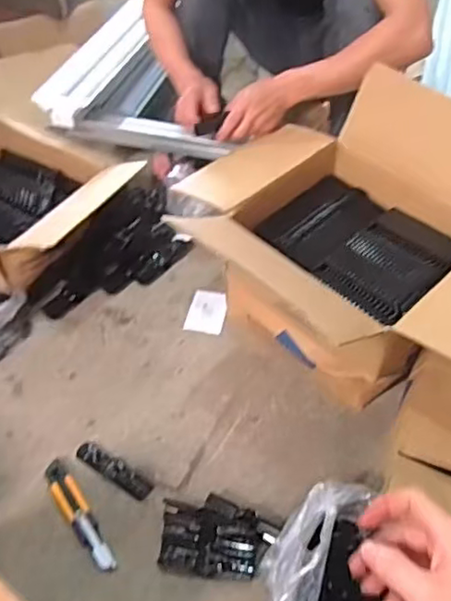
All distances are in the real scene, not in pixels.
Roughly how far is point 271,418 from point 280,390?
58 mm

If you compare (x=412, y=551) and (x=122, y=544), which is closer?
(x=412, y=551)

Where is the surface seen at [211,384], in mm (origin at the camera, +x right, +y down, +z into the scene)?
(-23, 140, 1063)

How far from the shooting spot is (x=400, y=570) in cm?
43.8

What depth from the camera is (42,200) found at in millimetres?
1275

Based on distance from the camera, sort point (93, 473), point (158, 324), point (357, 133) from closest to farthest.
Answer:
point (93, 473), point (357, 133), point (158, 324)

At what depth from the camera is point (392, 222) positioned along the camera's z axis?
1009 millimetres

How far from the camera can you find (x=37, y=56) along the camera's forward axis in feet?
5.58

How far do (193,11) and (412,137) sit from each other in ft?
1.69

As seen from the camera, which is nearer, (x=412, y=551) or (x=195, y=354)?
(x=412, y=551)

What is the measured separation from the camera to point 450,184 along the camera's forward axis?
3.181 ft

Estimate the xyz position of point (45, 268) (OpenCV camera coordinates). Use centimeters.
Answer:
(-32.7, -5.9, 119.2)

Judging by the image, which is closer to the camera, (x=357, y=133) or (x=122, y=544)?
(x=122, y=544)

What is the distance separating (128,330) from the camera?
3.783 feet

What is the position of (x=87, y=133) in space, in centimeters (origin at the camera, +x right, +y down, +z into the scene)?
(-29.6, -36.0, 140.0)

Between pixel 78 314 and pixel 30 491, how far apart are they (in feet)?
1.14

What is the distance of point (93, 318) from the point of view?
116.9 cm

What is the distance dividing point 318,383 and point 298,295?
36.1 centimetres

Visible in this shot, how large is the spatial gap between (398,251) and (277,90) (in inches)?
13.89

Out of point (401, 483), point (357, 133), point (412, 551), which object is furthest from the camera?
point (357, 133)

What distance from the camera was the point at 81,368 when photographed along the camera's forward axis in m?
1.10

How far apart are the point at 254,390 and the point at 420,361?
27.3cm

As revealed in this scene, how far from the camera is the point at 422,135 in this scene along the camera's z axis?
976 millimetres
